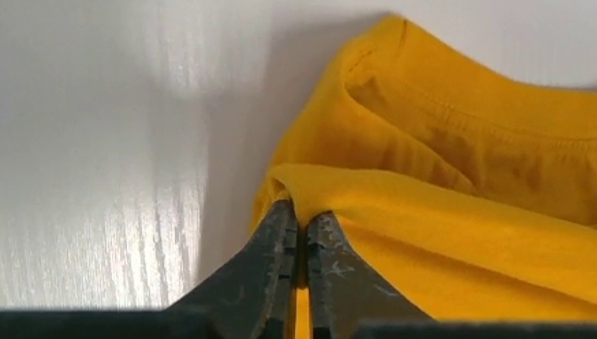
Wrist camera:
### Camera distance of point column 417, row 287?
Point column 417, row 287 sits about 0.195 m away.

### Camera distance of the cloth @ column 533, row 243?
The cloth @ column 533, row 243 sits about 0.192 m away.

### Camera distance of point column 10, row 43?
Point column 10, row 43 sits about 0.158 m away.

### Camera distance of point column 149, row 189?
Point column 149, row 189 sits about 0.184 m away.

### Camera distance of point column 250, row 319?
Point column 250, row 319 sits about 0.077 m away.

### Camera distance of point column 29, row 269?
Point column 29, row 269 sits about 0.177 m away.

